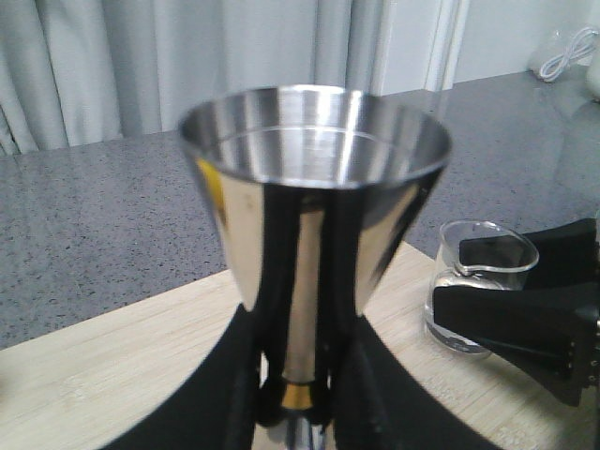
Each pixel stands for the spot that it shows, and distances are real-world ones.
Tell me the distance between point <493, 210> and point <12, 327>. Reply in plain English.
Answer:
Roughly 0.410 m in a straight line.
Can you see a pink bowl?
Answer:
No.
